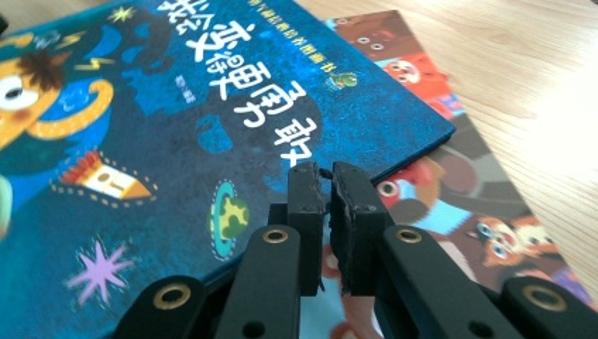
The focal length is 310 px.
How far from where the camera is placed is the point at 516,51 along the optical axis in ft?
0.665

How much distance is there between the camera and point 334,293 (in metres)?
0.105

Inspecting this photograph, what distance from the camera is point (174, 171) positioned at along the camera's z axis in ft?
0.379

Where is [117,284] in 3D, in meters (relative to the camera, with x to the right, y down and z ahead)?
(-0.052, 0.033, 0.088)

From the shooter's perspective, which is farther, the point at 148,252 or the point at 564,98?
the point at 564,98

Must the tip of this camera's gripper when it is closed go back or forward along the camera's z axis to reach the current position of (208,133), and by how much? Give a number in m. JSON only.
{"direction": "forward", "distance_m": 0.020}

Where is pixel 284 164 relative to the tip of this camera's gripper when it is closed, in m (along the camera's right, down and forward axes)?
(-0.014, -0.008, 0.003)

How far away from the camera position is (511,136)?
0.164 metres

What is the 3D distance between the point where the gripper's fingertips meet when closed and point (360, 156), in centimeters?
1.9

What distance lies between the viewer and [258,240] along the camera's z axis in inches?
2.61

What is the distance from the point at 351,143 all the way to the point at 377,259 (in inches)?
2.29

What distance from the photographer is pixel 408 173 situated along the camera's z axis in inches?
4.79

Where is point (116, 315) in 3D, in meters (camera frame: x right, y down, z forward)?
(-0.050, 0.040, 0.084)

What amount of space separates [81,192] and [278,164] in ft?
0.235

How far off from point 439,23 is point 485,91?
0.244ft

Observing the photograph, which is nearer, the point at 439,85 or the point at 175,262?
the point at 175,262

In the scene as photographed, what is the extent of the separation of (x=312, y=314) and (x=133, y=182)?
0.259ft

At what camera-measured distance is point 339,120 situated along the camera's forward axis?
0.433ft

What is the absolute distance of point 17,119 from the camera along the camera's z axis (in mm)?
148

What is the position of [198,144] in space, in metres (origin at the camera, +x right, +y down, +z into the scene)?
(-0.041, -0.010, 0.127)

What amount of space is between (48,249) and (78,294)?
0.066ft

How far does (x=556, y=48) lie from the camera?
201 millimetres

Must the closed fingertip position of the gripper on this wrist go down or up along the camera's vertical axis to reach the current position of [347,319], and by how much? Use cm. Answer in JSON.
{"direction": "down", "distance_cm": 4.3}

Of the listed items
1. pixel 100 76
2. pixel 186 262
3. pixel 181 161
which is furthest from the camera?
pixel 100 76

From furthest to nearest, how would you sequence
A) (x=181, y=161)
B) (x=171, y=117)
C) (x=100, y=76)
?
(x=100, y=76)
(x=171, y=117)
(x=181, y=161)

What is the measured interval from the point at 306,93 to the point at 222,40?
2.88 inches

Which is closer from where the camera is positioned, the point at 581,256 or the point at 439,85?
the point at 581,256
